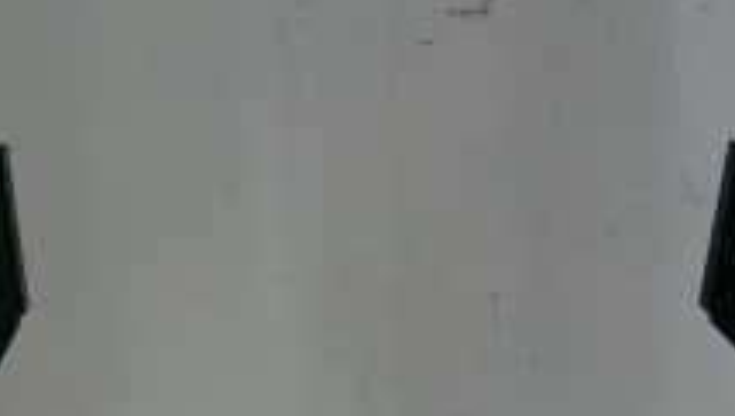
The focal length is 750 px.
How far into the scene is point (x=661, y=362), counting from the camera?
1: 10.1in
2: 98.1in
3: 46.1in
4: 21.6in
1: 10.1in

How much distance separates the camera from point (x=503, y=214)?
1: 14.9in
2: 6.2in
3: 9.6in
3: 9.6in

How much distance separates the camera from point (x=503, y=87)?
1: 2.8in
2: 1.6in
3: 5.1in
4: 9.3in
4: 9.3in

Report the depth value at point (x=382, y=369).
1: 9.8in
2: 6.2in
1: 9.8in

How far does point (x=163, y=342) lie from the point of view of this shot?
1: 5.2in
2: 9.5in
2: 9.5in

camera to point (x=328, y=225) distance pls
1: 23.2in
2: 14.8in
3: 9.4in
3: 9.4in

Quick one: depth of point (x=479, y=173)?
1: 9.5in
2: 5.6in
1: 9.5in

